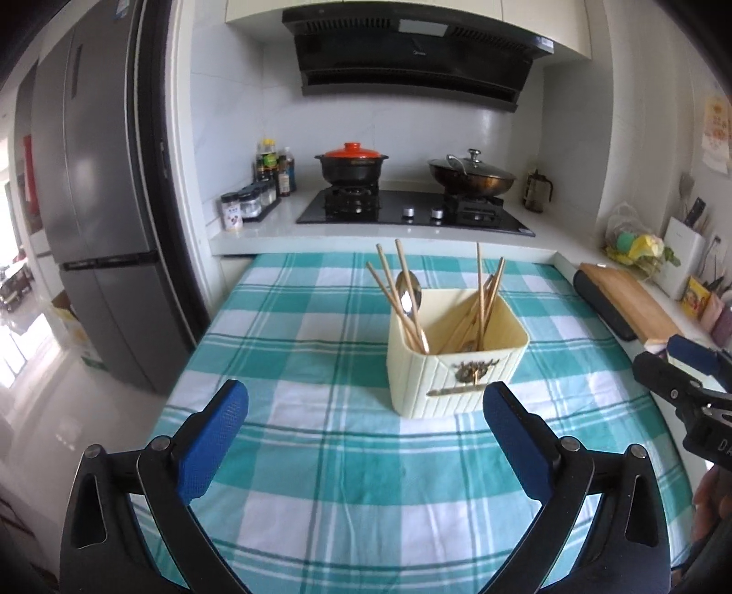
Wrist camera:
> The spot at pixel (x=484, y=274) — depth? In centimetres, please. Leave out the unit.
66.9
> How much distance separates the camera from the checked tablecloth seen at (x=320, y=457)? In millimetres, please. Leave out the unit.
307
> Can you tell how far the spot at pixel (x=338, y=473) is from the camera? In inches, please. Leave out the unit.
11.5
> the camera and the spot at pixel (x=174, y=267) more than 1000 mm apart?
No
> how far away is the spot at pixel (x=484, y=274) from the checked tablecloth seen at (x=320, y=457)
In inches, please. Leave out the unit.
22.5
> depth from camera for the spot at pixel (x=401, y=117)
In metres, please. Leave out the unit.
1.003
